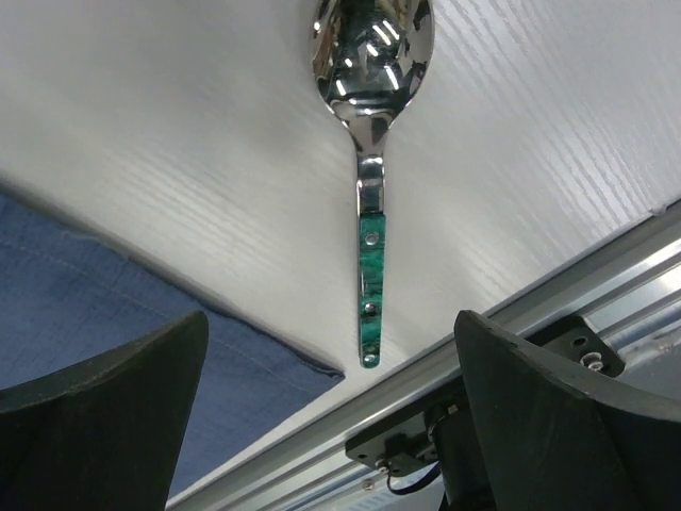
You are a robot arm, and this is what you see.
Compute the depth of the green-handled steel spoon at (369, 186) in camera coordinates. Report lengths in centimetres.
17.7 centimeters.
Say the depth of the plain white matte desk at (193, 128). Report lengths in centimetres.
16.3 centimeters.
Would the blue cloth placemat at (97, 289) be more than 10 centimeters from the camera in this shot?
Yes.
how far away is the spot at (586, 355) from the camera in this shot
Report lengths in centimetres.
26.4 centimeters.
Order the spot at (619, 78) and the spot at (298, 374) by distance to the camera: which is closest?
The spot at (619, 78).
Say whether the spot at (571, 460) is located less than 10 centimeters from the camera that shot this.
Yes.
